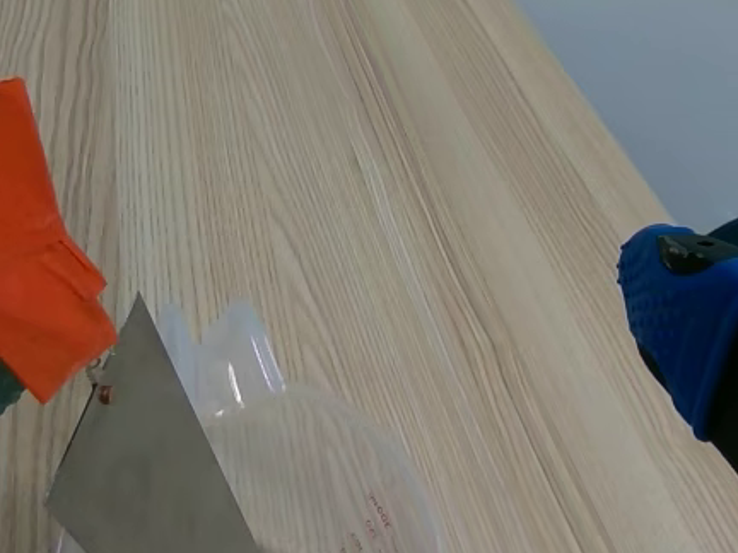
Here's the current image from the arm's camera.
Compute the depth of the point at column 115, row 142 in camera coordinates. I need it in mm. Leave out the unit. 358
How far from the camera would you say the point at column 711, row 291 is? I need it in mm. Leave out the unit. 89
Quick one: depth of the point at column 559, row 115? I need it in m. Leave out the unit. 0.543
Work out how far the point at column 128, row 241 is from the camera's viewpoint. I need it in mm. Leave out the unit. 321
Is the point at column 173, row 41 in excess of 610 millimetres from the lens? no
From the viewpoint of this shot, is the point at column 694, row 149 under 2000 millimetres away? yes
